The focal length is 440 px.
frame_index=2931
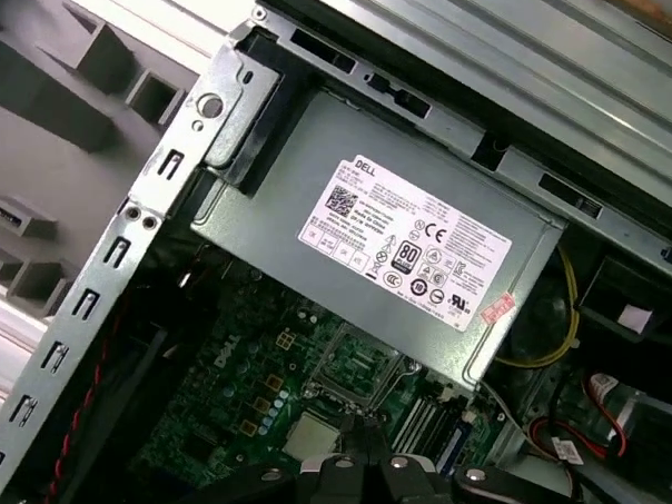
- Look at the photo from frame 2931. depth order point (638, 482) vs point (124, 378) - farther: point (638, 482)
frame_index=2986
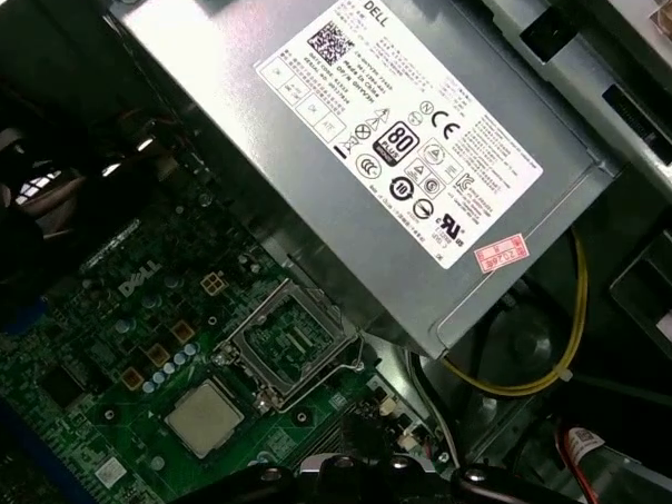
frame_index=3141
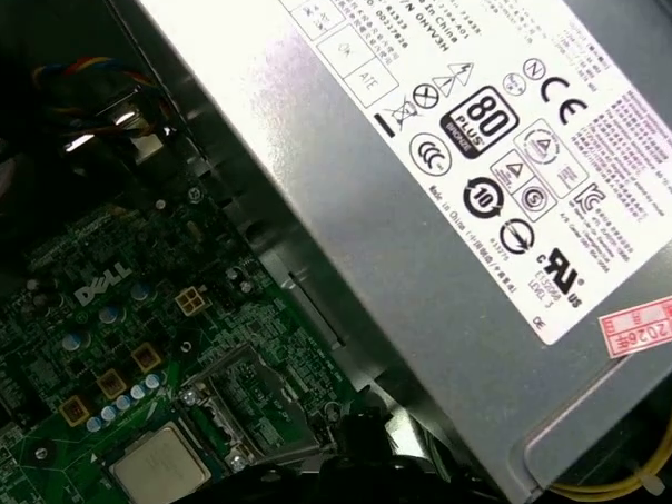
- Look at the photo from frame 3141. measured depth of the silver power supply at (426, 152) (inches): 2.8
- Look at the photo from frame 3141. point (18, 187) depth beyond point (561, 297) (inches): 2.8
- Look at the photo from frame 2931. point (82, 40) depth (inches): 13.1
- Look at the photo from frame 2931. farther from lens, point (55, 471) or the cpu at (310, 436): cpu at (310, 436)
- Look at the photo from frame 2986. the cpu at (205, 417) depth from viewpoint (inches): 9.4
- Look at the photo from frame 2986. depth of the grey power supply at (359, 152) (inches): 4.9
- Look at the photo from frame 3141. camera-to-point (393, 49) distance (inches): 2.9
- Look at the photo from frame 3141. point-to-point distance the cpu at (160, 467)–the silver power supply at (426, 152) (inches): 7.1
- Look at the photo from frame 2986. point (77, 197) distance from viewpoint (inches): 7.1
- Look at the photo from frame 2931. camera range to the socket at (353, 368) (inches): 12.5
